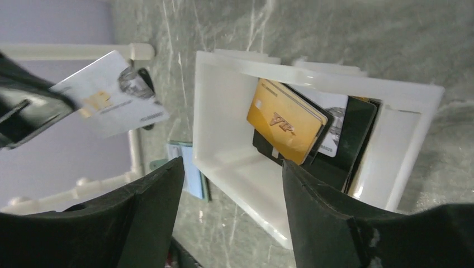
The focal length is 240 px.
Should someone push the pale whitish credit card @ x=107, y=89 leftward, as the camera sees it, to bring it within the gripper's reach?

no

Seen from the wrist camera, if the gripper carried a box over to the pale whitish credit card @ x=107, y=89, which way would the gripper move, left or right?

left

